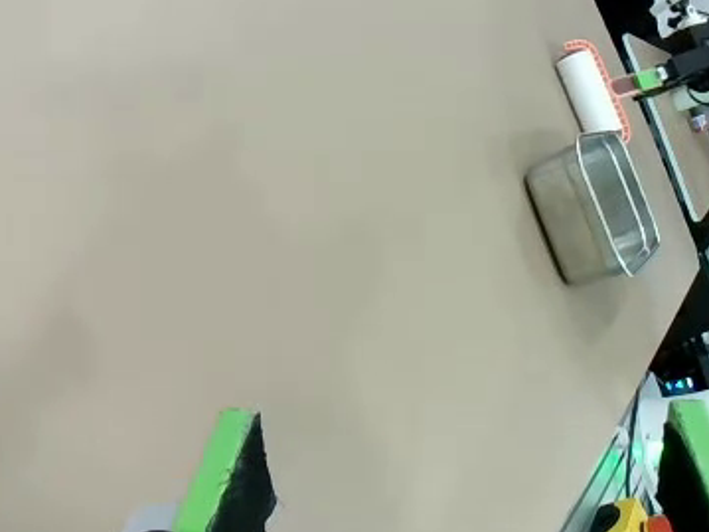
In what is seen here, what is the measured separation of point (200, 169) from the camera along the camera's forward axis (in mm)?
305

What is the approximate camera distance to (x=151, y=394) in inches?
9.87

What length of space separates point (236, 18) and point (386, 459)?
0.765ft

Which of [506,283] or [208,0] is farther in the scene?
[506,283]

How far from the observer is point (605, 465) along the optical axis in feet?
2.94

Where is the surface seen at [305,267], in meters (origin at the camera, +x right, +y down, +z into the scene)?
(-0.023, 0.001, 0.338)

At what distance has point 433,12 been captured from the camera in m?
0.56

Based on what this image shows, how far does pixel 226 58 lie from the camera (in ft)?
1.11

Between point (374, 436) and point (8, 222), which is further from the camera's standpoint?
point (374, 436)

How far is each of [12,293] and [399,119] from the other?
293 mm

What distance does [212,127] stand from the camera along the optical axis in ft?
1.04

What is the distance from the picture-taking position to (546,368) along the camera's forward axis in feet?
1.66

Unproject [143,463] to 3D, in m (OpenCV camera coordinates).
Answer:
(-0.075, 0.069, 0.238)

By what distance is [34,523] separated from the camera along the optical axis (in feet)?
0.66

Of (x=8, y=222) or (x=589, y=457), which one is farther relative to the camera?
(x=589, y=457)

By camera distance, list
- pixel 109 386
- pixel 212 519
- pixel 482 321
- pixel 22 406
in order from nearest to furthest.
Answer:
1. pixel 212 519
2. pixel 22 406
3. pixel 109 386
4. pixel 482 321

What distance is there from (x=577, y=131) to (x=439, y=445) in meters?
0.51

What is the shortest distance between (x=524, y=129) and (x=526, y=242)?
0.14 m

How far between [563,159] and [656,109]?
5.063ft

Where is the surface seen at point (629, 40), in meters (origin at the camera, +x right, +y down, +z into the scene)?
(0.787, -0.655, 1.901)

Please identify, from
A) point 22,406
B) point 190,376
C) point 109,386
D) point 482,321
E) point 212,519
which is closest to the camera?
point 212,519

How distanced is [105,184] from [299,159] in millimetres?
121

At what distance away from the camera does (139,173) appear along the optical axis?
27.7cm
